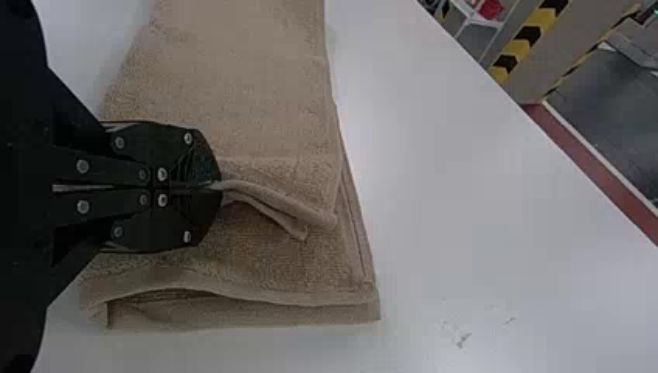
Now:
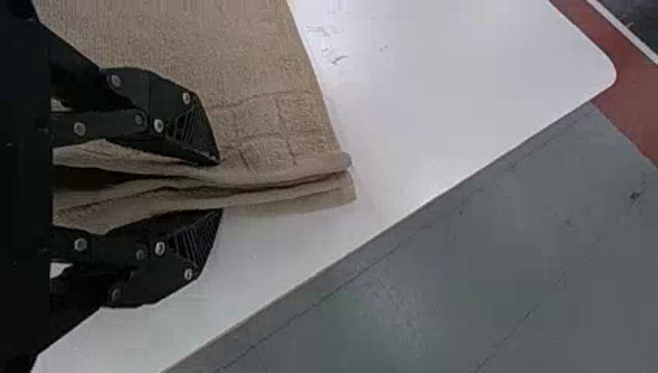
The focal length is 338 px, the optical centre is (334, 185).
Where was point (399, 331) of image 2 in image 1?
out of view
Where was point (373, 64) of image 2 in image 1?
[500, 349]
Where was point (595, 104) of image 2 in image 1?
hidden
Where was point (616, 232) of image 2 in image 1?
out of view
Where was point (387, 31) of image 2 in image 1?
[508, 294]
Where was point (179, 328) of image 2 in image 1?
out of view
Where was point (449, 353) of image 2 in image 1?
out of view
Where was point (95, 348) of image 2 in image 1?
out of view
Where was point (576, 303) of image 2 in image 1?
out of view
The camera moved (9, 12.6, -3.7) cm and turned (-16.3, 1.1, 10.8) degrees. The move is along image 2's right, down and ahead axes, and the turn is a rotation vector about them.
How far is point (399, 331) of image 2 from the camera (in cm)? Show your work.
Same point in image 1: out of view, so can't triangulate
Estimated depth ≈ 104.1 cm
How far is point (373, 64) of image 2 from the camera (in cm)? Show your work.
Same point in image 1: (500, 349)
Lens distortion: small
With the camera's turn undone = (500, 349) rotated by (16.3, -1.1, -10.8) degrees = (497, 212)
Shift in y = 212 − 64 = 148 px
Pixels from centre = 212 − 185 = 27 px
Depth = (focal length × move down − pixels from centre × move ahead) ÷ shift = (338 × 12.6 − 27 × (-3.7)) ÷ 148 = (4258.8 − (-99.9)) ÷ 148 = 4358.7 ÷ 148 = 29.5 cm
